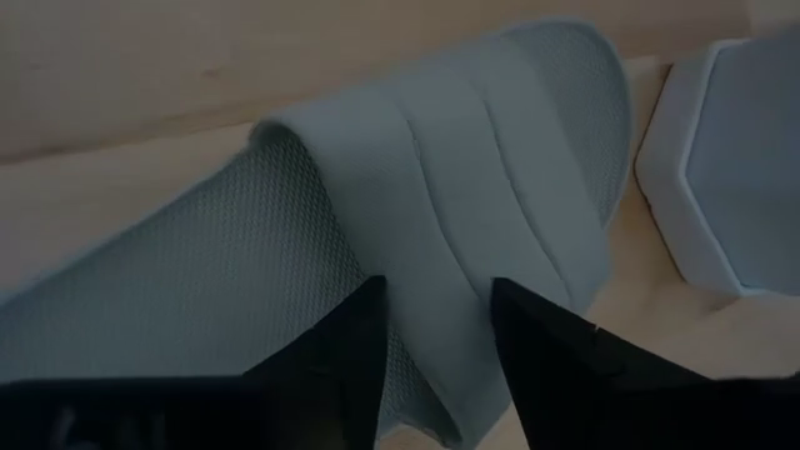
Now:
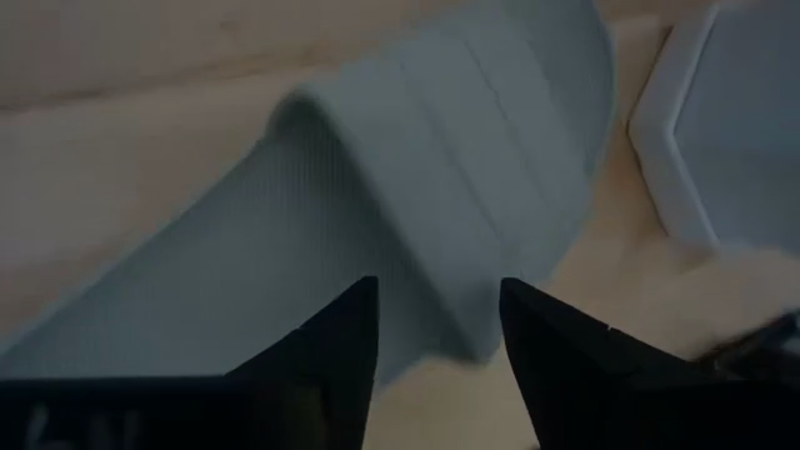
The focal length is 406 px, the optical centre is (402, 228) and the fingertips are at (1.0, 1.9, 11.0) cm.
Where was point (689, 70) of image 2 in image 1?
[696, 108]
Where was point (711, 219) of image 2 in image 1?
[734, 263]
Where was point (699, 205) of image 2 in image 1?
[719, 249]
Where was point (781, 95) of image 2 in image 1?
out of view
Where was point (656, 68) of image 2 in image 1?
[660, 106]
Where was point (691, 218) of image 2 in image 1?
[712, 262]
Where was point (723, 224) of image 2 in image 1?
[747, 268]
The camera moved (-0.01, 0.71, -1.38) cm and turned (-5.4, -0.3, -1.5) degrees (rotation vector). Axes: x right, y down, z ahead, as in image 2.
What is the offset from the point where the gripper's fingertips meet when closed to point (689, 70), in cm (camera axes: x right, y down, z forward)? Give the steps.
In image 1: (696, 108)
Lens distortion: small
Corrected for the turn = (696, 108) rotated by (5.4, 0.3, 1.5) degrees = (713, 73)
Shift in x = 713 − 689 = 24 px
Pixels from centre = 713 − 402 = 311 px
Depth = (focal length × move right − pixels from centre × move ahead) / shift = (406 × (-0.01) − 311 × (-1.38)) / 24 = (-4.06 − (-429.18)) / 24 = 425.12 / 24 = 17.7 cm
Right of the camera ≈ 12.7 cm
Down from the camera ≈ -7.0 cm
From the fingertips = (right, down, depth) − fingertips = (12.7, -7.0, 17.7) − (1.0, 1.9, 11.0) = (11.7, -8.9, 6.7) cm
Between the fingers? no
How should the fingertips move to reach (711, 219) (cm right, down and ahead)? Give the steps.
In image 1: (734, 263)
Lens distortion: small
Corrected for the turn = (734, 263) rotated by (5.4, 0.3, 1.5) degrees = (735, 233)
Shift in x = 735 − 711 = 24 px
Pixels from centre = 735 − 402 = 333 px
Depth = (focal length × move right − pixels from centre × move ahead) / shift = (406 × (-0.01) − 333 × (-1.38)) / 24 = (-4.06 − (-459.54)) / 24 = 455.48 / 24 = 19.0 cm
Right of the camera ≈ 14.7 cm
Down from the camera ≈ -0.4 cm
From the fingertips = (right, down, depth) − fingertips = (14.7, -0.4, 19.0) − (1.0, 1.9, 11.0) = (13.7, -2.3, 8.0) cm
Between the fingers? no
